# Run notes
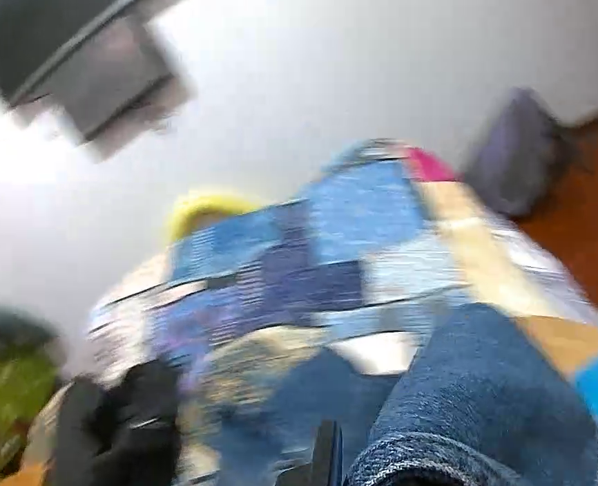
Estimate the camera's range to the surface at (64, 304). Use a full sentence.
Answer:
The surface at (64, 304) sits 1.60 m from the camera.
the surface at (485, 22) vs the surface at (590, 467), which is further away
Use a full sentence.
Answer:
Between the surface at (485, 22) and the surface at (590, 467), the object deeper in the scene is the surface at (485, 22).
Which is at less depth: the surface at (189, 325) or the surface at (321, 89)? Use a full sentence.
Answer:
Between the surface at (321, 89) and the surface at (189, 325), the nearer to the camera turns out to be the surface at (189, 325).
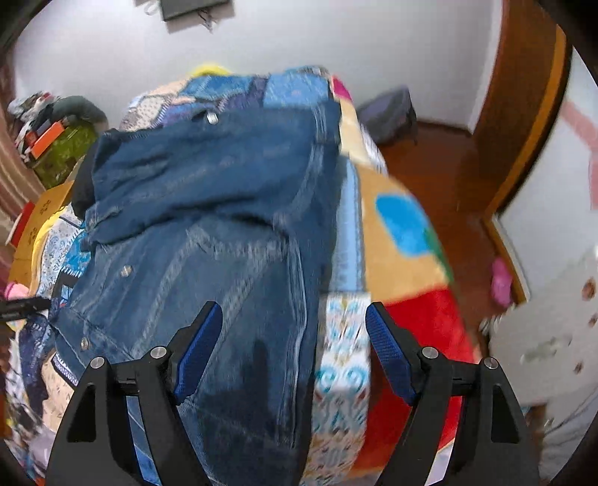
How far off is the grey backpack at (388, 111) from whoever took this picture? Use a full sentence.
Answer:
Measured from the camera, the grey backpack at (388, 111) is 1.09 m away.
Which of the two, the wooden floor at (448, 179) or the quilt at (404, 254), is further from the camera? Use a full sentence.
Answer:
Of the pair the wooden floor at (448, 179) and the quilt at (404, 254), the one farther out is the wooden floor.
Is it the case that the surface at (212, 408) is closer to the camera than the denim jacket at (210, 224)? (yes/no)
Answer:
Yes
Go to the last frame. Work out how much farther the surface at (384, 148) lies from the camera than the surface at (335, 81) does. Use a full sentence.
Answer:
Relative to the surface at (335, 81), the surface at (384, 148) is further back by 0.65 m.
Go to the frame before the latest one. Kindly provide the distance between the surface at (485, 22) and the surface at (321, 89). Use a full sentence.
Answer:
The direct distance between the surface at (485, 22) and the surface at (321, 89) works out to 0.67 m.
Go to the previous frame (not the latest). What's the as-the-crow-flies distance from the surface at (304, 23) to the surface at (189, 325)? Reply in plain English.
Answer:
Straight-line distance, the surface at (304, 23) to the surface at (189, 325): 1.08 m.
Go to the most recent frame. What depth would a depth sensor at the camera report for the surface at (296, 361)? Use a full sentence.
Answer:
The surface at (296, 361) has a depth from the camera of 0.14 m.
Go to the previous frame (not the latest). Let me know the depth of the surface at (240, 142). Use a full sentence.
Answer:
Measured from the camera, the surface at (240, 142) is 1.46 m away.
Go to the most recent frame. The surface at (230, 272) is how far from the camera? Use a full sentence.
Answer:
The estimated depth of the surface at (230, 272) from the camera is 0.18 m.
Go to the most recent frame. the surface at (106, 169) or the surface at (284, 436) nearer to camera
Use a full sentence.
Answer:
The nearer to the camera, of the surface at (106, 169) and the surface at (284, 436), is the surface at (284, 436).
